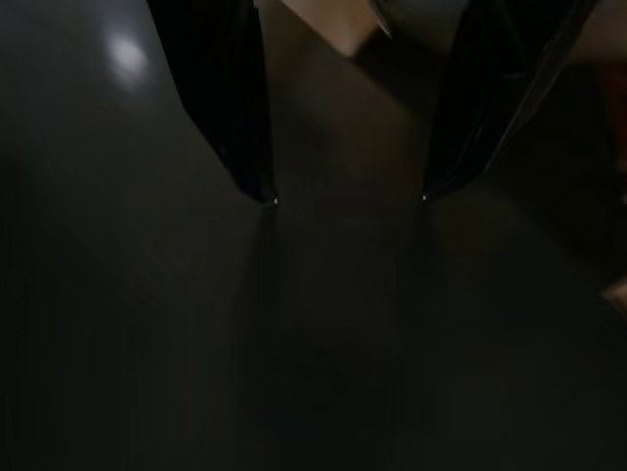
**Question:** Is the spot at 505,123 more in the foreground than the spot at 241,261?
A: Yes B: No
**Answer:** A

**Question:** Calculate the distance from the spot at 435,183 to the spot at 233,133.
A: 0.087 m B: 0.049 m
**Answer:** B

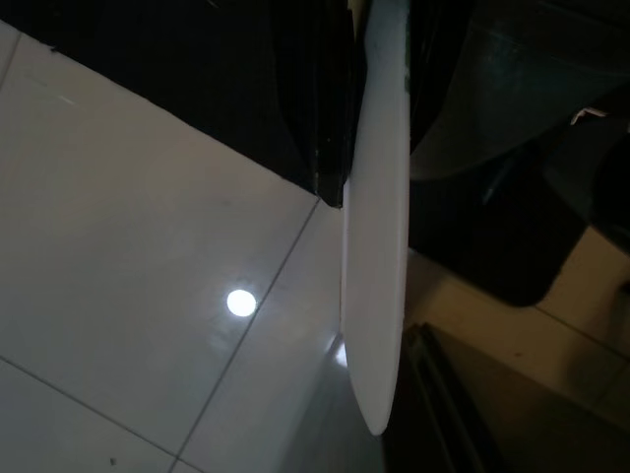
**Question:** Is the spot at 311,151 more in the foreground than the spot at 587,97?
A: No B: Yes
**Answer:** B

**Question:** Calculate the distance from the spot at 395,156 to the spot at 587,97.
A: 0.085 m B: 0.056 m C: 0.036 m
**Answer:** A

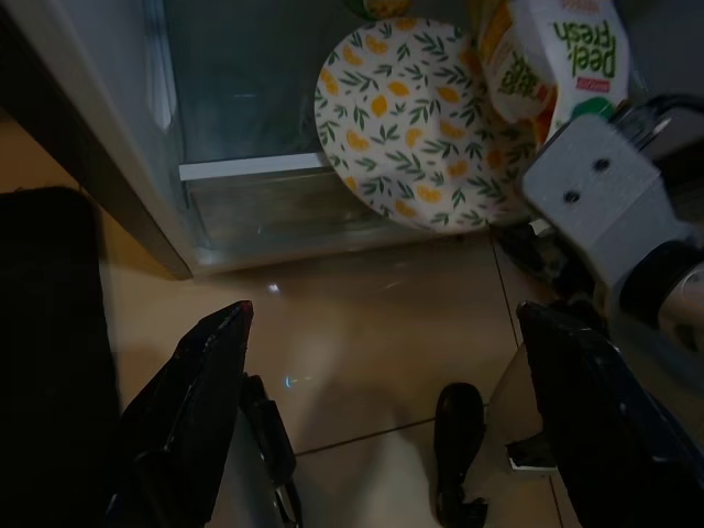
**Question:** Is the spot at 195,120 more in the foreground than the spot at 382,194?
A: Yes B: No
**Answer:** B

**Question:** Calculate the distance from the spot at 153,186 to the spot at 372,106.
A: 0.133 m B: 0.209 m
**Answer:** A

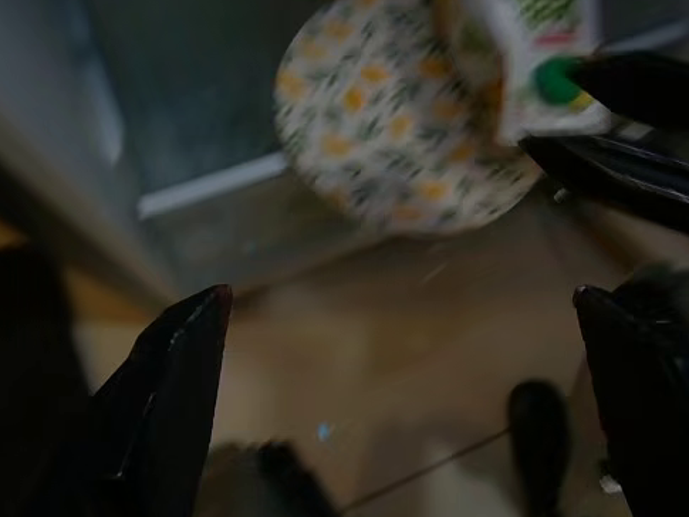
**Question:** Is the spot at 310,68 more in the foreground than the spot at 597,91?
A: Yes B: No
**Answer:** B

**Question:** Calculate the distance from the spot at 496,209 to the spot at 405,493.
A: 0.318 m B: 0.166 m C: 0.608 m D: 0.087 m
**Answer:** A

